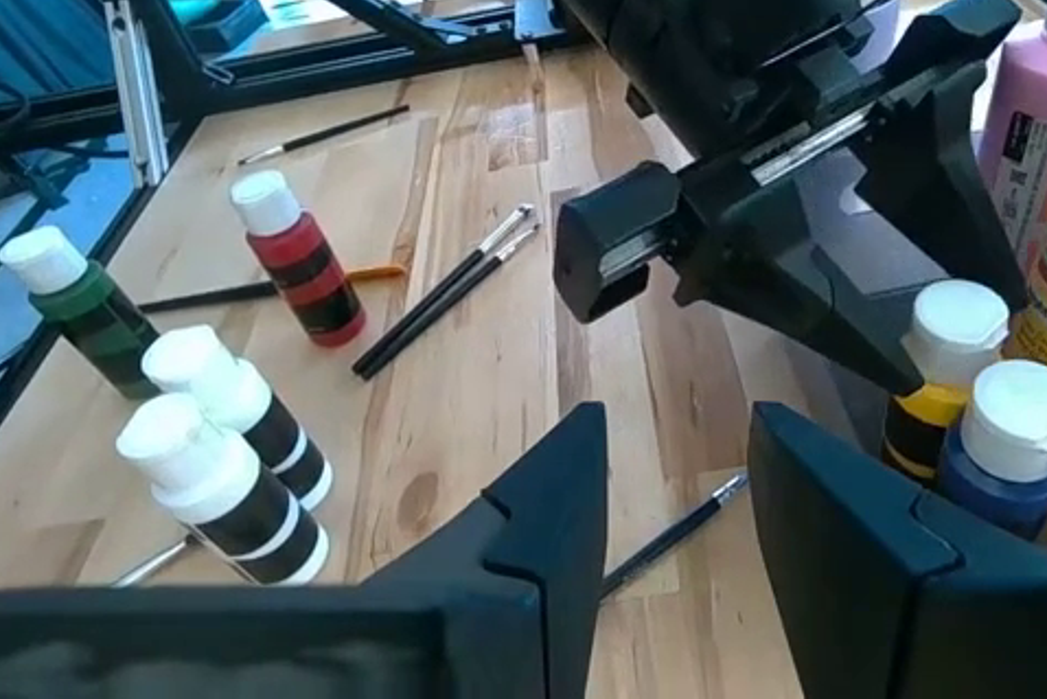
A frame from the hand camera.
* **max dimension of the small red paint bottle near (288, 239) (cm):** 10.2
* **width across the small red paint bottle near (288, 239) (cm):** 3.1
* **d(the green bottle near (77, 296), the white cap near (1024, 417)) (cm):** 39.8
